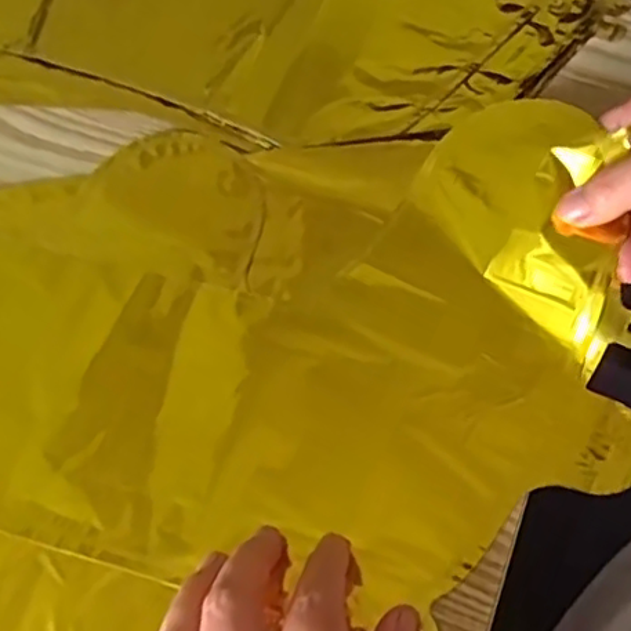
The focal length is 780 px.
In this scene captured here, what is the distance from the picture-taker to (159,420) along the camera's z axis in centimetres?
35.3

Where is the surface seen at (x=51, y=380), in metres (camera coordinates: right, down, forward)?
(-0.113, 0.027, 0.373)

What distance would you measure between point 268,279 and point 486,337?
0.108 metres

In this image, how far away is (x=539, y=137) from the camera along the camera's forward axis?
1.129ft

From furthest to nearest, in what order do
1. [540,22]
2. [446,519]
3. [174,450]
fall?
1. [540,22]
2. [174,450]
3. [446,519]

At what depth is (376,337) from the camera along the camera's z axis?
1.168 ft

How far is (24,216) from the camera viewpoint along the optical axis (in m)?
0.416

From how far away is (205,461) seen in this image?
0.342 m

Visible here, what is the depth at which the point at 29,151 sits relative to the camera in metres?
0.437

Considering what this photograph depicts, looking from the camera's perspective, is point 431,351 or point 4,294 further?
point 4,294

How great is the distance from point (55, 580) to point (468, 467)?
0.168 m

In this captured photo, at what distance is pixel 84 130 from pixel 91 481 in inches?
7.66

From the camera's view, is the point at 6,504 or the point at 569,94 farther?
the point at 569,94

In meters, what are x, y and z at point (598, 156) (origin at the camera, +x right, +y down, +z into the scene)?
(0.127, -0.072, 0.329)

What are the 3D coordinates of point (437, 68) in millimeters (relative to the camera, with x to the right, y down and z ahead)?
(71, -143, 434)

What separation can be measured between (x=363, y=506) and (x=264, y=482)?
0.140 feet

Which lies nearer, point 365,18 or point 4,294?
point 4,294

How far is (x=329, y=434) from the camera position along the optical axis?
1.111 ft

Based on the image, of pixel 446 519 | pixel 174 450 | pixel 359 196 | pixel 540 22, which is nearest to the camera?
pixel 446 519

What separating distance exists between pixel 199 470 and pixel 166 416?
0.095 feet

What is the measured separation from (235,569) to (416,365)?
11.5 cm

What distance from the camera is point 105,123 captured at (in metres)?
0.440

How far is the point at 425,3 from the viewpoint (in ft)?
1.491
